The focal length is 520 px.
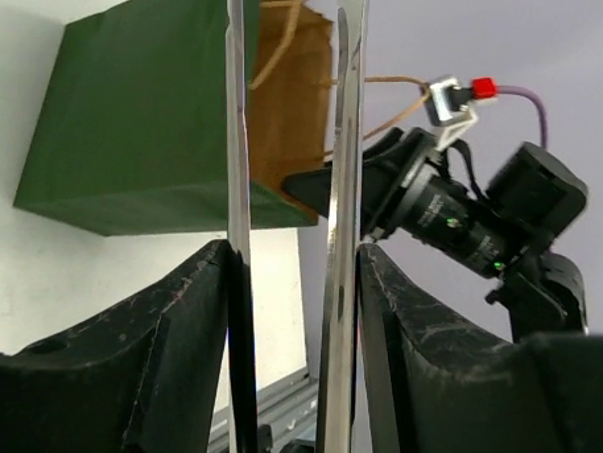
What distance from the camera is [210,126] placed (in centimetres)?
38.1

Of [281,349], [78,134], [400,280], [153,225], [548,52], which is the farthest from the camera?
[281,349]

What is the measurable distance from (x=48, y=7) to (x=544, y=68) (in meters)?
0.683

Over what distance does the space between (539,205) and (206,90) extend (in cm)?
28.3

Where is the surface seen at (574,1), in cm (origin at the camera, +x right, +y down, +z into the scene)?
(41.0, -33.6, 74.4)

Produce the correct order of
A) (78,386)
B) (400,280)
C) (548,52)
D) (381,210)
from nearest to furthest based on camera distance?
(78,386)
(400,280)
(381,210)
(548,52)

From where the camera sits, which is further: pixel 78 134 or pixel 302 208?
pixel 78 134

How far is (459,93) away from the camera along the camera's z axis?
430mm

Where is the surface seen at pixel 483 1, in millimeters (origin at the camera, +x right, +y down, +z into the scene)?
(296, -364, 811)

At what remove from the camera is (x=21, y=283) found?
49.8 cm

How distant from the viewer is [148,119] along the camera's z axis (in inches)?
16.53

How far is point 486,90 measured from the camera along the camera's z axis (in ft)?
1.384

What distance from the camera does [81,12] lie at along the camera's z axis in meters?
0.564

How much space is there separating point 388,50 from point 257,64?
0.575 m

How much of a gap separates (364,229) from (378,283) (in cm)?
31.6

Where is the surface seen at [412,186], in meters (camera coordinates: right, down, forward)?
(0.091, -0.033, 0.421)

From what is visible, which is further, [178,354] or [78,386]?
[178,354]

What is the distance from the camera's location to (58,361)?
6.6 cm

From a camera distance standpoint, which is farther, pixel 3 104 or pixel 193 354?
pixel 3 104

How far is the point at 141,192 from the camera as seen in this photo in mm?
408

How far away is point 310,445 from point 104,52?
53.2 cm

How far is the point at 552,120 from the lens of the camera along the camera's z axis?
0.769 meters

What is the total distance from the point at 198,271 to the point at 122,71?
39.6cm
